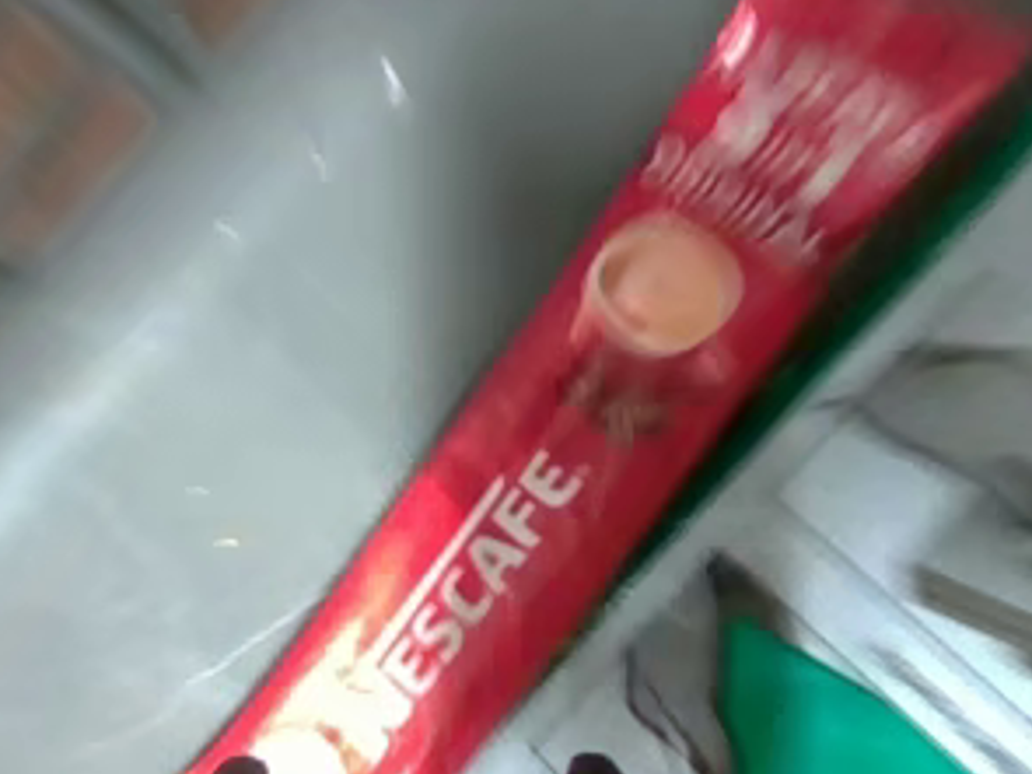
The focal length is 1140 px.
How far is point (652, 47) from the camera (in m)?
0.17
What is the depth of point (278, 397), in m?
0.18
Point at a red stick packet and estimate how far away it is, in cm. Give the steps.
Pixel: (858, 64)
Opposite edges: (490, 371), (666, 498)
Apparent size = sqrt((666 - 490)^2 + (498 - 371)^2) = 217 px
Physical size: about 3.1 cm
Distance from the camera = focal length * physical size / apparent size = 1140 * 3.1 / 217 = 16.3 cm
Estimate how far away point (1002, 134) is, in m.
0.15
